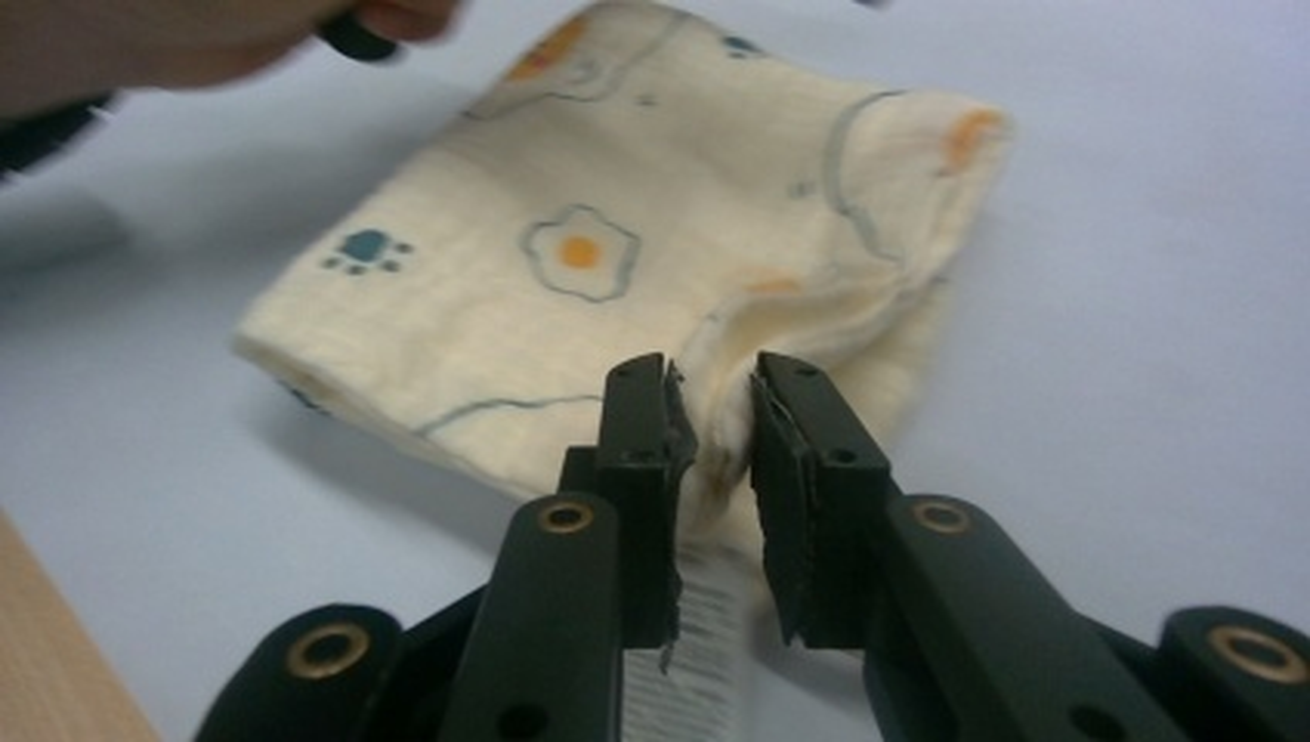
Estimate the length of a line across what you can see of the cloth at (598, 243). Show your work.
Physical span: about 13.6 cm
Opposite edges: (401, 170), (925, 365)
Apparent span = sqrt((925 - 401)^2 + (365 - 170)^2) = 559 px
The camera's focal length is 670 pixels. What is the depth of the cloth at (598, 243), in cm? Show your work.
Depth = focal length * physical span / apparent span = 670 * 13.6 / 559 = 16.3 cm
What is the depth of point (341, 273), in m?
0.148
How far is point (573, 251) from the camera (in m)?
0.161
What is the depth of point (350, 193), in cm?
22.6
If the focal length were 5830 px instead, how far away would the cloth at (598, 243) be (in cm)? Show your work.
Depth = focal length * physical span / apparent span = 5830 * 13.6 / 559 = 141.8 cm
